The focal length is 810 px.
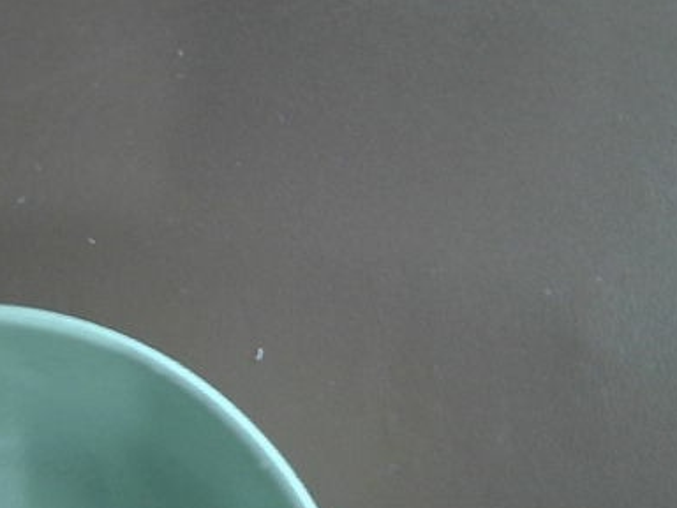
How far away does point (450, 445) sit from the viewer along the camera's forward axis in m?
0.184

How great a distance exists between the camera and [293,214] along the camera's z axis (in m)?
0.190

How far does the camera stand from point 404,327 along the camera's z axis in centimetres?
18.8

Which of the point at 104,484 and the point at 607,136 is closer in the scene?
the point at 104,484

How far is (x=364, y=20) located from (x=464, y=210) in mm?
51

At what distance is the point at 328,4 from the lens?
0.649 ft

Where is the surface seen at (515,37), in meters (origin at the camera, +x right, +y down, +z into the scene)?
(0.041, -0.050, 0.198)

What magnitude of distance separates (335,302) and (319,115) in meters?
0.044

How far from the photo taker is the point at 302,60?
19.6 cm

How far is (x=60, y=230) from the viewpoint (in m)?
0.188

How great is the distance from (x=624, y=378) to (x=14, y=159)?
0.150 m

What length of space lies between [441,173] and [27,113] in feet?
0.325

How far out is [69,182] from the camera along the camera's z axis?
0.621 feet

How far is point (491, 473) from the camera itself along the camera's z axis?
184mm

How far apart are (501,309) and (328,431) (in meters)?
0.048

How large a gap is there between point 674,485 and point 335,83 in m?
0.119

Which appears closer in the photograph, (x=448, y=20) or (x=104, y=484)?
(x=104, y=484)

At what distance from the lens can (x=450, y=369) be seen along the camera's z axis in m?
0.187

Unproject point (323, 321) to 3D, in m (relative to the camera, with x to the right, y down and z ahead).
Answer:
(-0.003, 0.016, 0.187)

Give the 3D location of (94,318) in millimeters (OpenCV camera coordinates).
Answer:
(-57, 15, 185)
